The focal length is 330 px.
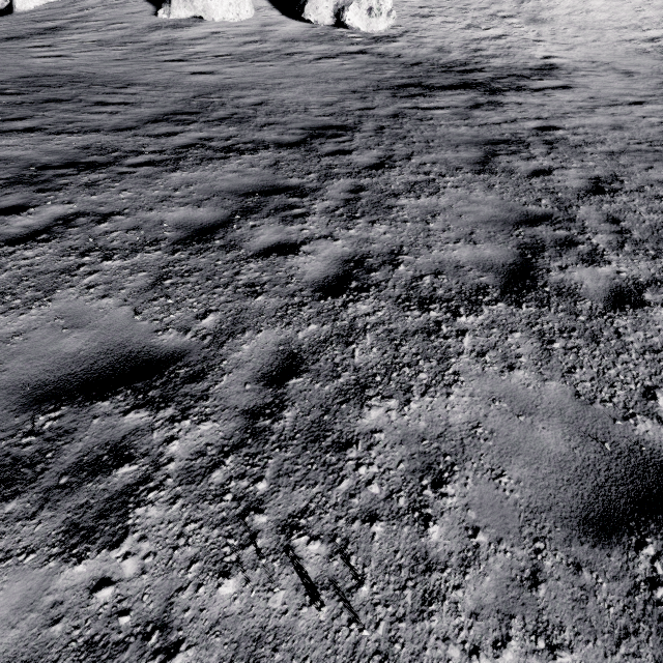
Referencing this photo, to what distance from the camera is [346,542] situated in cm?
199

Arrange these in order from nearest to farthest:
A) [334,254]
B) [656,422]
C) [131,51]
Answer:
[656,422] < [334,254] < [131,51]

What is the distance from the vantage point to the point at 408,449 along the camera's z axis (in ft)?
7.91

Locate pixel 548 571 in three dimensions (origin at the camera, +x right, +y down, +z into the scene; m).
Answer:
(1.26, 1.39, 1.92)

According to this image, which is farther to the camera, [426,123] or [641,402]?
[426,123]

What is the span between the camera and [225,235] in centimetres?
451

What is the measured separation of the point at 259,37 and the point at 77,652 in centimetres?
2394

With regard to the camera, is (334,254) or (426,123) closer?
(334,254)

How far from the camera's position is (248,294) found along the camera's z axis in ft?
11.8

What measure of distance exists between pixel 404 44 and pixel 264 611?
941 inches

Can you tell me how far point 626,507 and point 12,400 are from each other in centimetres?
449

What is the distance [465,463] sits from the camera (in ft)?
7.71

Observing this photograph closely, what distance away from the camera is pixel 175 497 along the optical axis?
6.98 feet

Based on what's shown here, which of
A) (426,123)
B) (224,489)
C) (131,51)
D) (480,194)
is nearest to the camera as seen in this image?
(224,489)

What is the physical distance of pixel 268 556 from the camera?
6.31 feet

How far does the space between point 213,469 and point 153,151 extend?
7152 mm

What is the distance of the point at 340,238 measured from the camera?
14.9 ft

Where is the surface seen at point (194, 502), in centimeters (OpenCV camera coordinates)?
(-87, 109, 211)

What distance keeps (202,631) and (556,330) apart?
3.73 metres

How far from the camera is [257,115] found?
9156mm

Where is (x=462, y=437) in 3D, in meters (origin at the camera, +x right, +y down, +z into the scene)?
(0.98, 0.80, 2.49)

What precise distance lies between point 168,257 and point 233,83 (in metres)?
11.2
